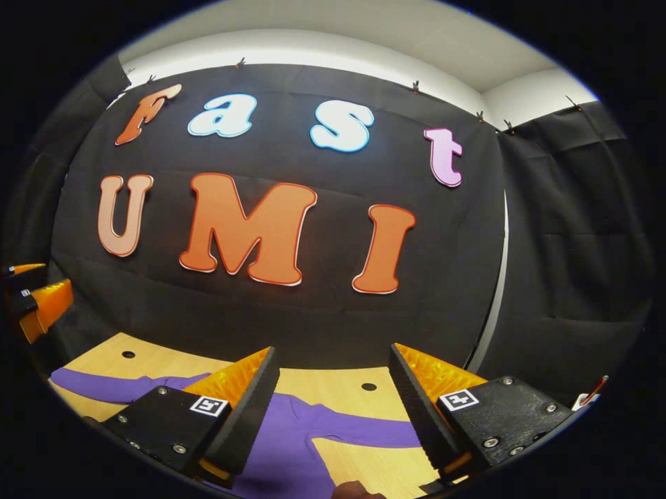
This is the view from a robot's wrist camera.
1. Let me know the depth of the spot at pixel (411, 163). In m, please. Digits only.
0.459
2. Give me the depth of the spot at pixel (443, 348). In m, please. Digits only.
0.541
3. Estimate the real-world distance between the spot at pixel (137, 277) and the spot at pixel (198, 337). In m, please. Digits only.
0.231
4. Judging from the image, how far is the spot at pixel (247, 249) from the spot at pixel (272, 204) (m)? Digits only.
0.114
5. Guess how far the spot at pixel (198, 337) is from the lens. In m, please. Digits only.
0.445
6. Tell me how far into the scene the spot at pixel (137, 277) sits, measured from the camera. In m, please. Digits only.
0.375
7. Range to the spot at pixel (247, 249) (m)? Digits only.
0.419
